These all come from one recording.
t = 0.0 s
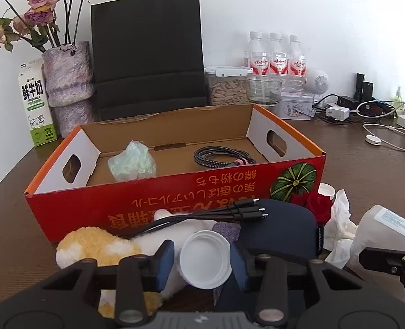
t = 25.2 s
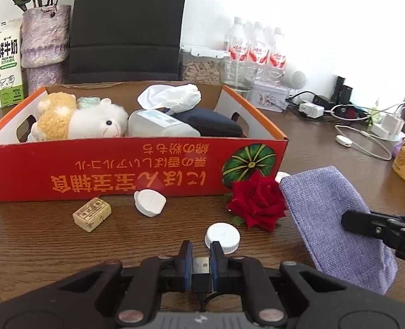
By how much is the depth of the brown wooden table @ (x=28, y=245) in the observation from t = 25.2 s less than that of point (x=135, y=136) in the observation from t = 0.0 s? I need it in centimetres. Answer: 26.5 cm.
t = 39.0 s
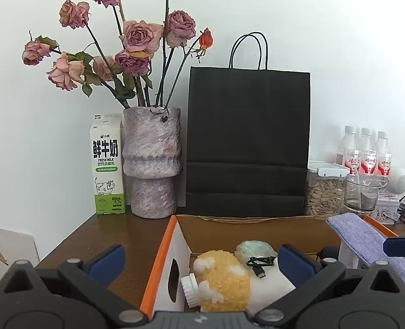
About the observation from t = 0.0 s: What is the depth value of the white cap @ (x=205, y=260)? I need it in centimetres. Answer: 15.8 cm.
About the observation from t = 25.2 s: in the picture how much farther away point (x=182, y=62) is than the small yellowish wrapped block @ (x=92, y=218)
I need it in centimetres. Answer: 34.6 cm.
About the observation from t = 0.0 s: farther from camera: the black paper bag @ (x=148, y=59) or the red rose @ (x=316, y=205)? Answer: The black paper bag.
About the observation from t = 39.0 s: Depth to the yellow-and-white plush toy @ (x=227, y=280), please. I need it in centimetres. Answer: 21.5 cm.
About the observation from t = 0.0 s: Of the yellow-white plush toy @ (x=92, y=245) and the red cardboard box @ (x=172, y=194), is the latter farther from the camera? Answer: Yes.
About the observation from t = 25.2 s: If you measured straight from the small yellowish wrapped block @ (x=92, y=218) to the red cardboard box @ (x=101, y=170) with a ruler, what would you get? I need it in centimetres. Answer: 4.5 cm.
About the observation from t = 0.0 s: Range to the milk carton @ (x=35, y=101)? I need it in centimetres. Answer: 50.3 cm.
